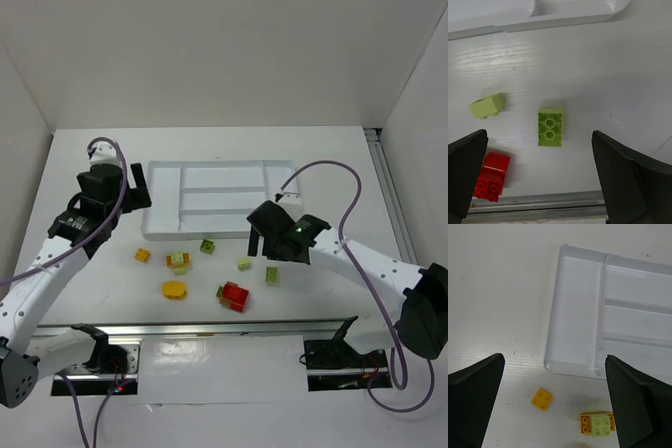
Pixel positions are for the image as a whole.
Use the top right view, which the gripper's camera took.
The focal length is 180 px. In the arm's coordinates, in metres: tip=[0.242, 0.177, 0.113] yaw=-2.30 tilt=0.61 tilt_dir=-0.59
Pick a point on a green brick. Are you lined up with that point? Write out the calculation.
Green brick: at (550, 127)
Where the gripper would land if it went straight down: (548, 108)
Offset right in the image ≈ 0.004 m
Offset up in the image ≈ -0.023 m
Image right, in the arm's axes = (cos(yaw), sin(yaw)) = (cos(-2.30), sin(-2.30)) = (-0.666, -0.746)
Image up, in the arm's axes = (-sin(yaw), cos(yaw)) = (0.746, -0.666)
Move = offset right × image right + offset up × image up = 0.004 × (-0.666, -0.746) + (-0.023) × (0.746, -0.666) = (-0.020, 0.012) m
Goal = tip + move = (0.242, 0.177) + (-0.020, 0.012) = (0.222, 0.189) m
Length of the move = √((-0.020)² + 0.012²) = 0.023 m
Lined up (within 0.02 m)? 0.023 ≥ 0.02, so no
